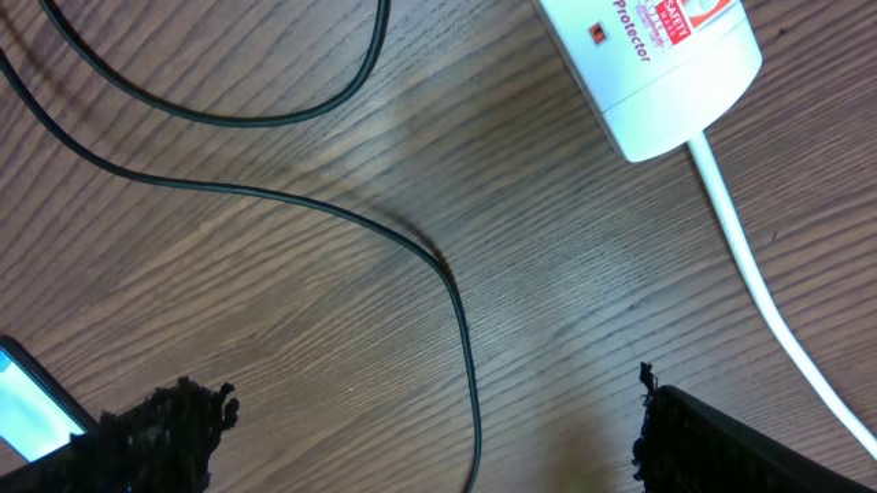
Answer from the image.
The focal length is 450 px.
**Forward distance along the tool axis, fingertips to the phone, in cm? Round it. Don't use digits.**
seventeen centimetres

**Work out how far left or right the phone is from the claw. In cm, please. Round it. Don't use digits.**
left twenty-nine centimetres

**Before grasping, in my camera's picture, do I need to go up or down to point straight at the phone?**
down

